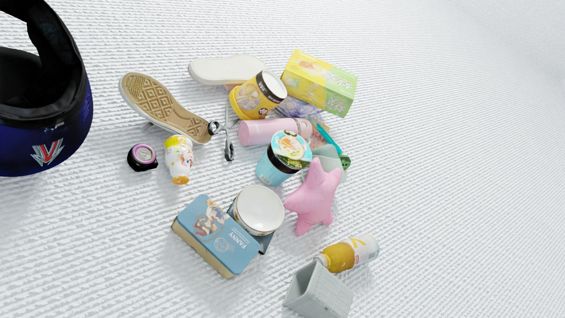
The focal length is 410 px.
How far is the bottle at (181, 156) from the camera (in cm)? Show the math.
Opposite edges: (179, 134), (179, 185)
Actual size across the line of sight ≈ 11.1 cm
Size in the image = 185 − 134 = 51 px
Depth = focal length × actual size ÷ size in the image = 410 × 11.1 ÷ 51 = 89.2 cm
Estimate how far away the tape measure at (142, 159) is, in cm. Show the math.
Opposite edges: (127, 160), (157, 160)
Actual size across the line of sight ≈ 6.3 cm
Size in the image = 157 − 127 = 30 px
Depth = focal length × actual size ÷ size in the image = 410 × 6.3 ÷ 30 = 86.1 cm
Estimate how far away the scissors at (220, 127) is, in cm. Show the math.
Opposite edges: (228, 99), (229, 161)
Actual size across the line of sight ≈ 15.3 cm
Size in the image = √((229 − 228)² + (161 − 99)²) = 62 px
Depth = focal length × actual size ÷ size in the image = 410 × 15.3 ÷ 62 = 101.2 cm
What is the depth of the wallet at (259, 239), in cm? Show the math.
Opposite edges: (228, 208), (269, 244)
Actual size across the line of sight ≈ 12.2 cm
Size in the image = √((269 − 228)² + (244 − 208)²) = 55 px
Depth = focal length × actual size ÷ size in the image = 410 × 12.2 ÷ 55 = 90.9 cm
